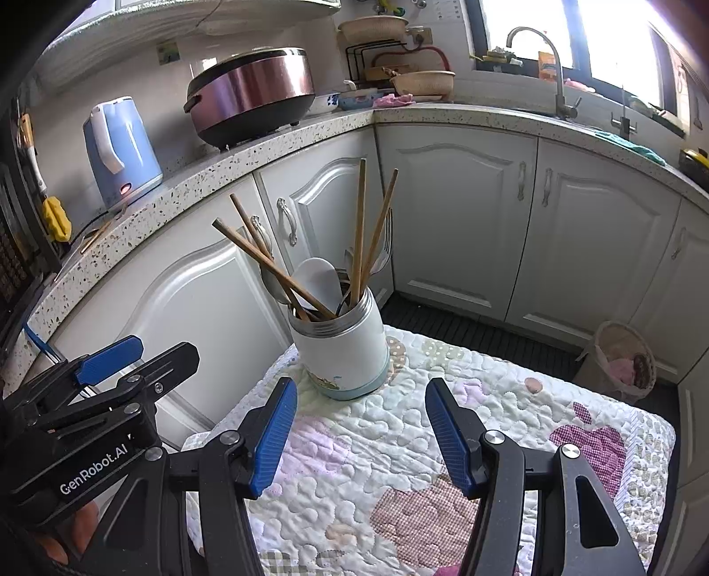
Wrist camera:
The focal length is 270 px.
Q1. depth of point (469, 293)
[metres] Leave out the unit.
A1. 0.923

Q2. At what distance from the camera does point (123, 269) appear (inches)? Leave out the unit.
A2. 10.7

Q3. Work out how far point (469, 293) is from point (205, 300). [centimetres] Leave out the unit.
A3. 83.5

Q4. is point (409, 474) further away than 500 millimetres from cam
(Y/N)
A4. N

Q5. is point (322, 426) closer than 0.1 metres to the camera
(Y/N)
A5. N

